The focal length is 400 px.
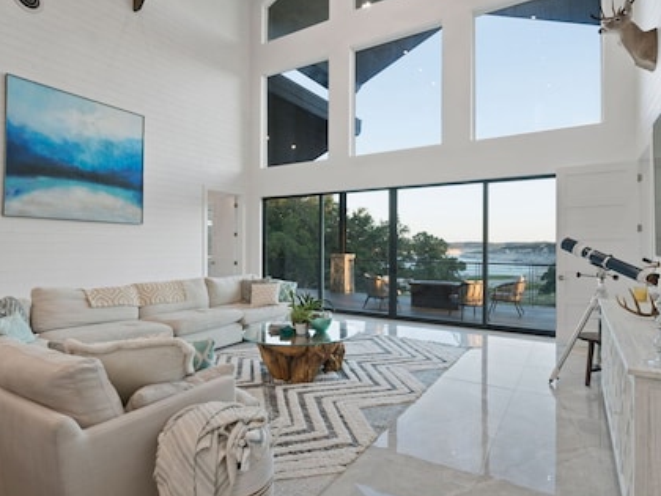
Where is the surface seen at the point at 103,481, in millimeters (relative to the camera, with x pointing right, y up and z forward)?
(-825, -849, 1514)

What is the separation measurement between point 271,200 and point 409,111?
320 cm

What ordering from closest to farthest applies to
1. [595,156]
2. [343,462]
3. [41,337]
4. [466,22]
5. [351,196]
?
[343,462] → [41,337] → [595,156] → [466,22] → [351,196]

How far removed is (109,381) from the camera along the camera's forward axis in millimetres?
1724

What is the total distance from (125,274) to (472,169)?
17.6ft

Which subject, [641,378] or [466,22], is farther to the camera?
[466,22]

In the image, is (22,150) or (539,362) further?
(22,150)

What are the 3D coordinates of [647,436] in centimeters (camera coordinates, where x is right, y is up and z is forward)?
(112, -66, 138)

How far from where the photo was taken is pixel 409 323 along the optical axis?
6207 millimetres

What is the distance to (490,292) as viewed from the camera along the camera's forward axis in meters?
5.79

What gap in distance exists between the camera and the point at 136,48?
20.2 ft

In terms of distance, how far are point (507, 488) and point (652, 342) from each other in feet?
3.28

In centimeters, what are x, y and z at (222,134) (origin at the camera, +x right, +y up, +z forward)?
(-199, 213, 755)

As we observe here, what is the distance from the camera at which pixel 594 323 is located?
16.1ft

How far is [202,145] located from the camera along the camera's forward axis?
283 inches

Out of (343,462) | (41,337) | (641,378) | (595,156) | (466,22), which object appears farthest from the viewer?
(466,22)

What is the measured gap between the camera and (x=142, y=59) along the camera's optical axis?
625 centimetres

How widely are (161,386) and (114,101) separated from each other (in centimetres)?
542

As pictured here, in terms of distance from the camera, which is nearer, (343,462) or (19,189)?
(343,462)

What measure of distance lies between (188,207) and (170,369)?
548 cm

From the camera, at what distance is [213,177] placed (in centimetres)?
741

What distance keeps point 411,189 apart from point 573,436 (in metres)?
4.52

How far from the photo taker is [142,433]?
1631mm
